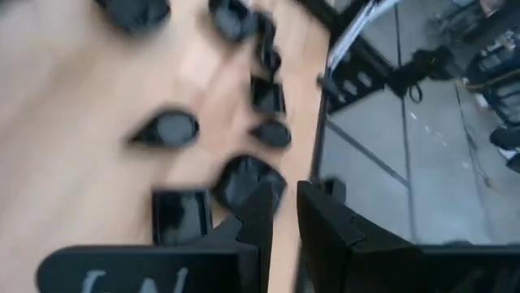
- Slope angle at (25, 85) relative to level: 0°
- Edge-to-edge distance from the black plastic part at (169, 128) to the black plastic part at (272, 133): 82mm
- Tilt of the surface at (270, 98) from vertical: 80°
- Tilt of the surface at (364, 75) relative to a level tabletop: 84°
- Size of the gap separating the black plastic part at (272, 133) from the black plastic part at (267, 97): 9mm
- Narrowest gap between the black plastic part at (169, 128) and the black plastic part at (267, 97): 105mm
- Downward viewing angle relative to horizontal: 49°
